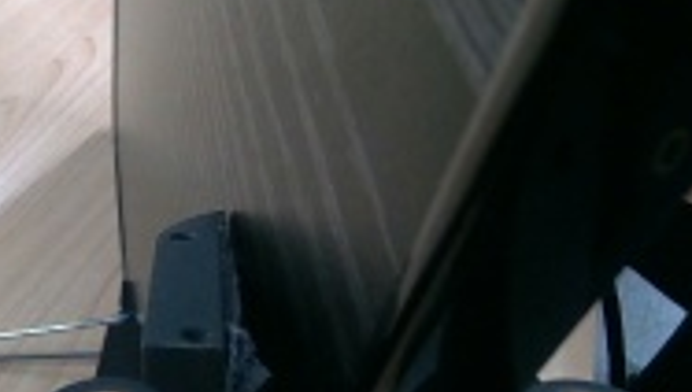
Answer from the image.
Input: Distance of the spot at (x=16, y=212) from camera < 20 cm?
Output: no
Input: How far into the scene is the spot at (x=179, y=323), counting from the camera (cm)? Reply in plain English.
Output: The camera sees the spot at (x=179, y=323) at a depth of 8.4 cm.
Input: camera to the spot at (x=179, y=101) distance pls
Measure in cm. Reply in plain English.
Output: The z-distance from the camera to the spot at (x=179, y=101) is 19.3 cm.
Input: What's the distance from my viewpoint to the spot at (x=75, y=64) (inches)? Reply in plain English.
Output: The spot at (x=75, y=64) is at a depth of 16.9 in.
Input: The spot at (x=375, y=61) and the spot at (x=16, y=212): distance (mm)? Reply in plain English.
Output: A straight line from the spot at (x=375, y=61) to the spot at (x=16, y=212) would be 309 mm long.
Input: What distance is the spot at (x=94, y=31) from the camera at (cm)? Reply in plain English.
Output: The distance between the lens and the spot at (x=94, y=31) is 45.8 cm.
